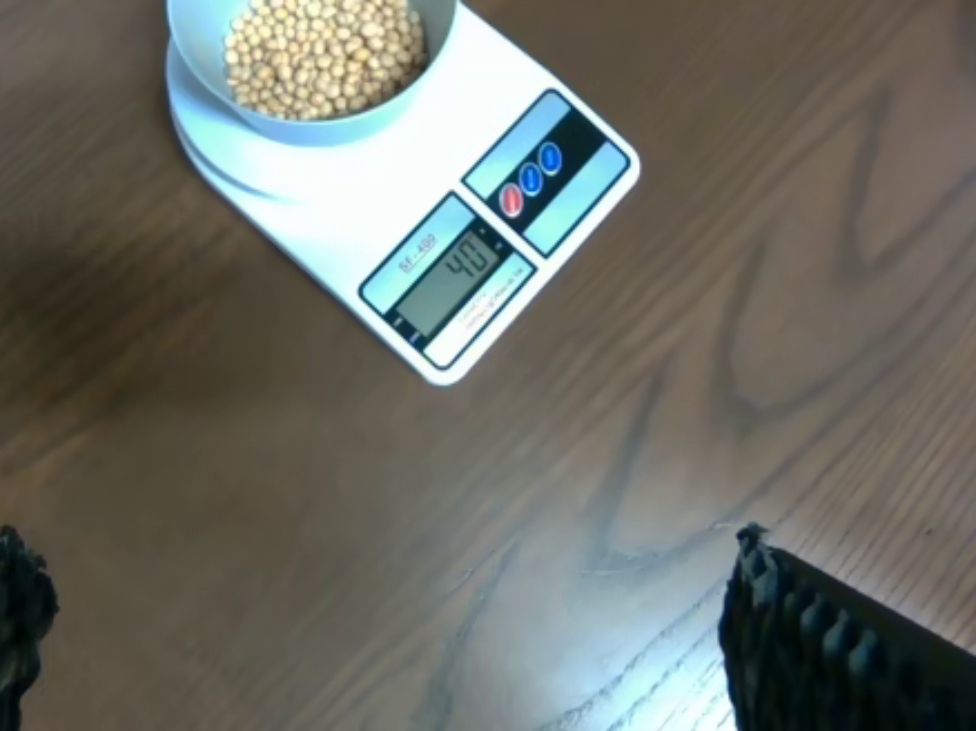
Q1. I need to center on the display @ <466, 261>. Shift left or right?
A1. Right

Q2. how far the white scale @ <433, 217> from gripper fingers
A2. 26.2 cm

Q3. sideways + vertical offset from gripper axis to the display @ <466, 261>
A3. 3.6 cm to the right, then 4.8 cm down

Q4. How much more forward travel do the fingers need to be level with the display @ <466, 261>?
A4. 24.9 cm

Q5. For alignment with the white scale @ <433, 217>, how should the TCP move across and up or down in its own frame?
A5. 2.0 cm to the right, then 3.0 cm down

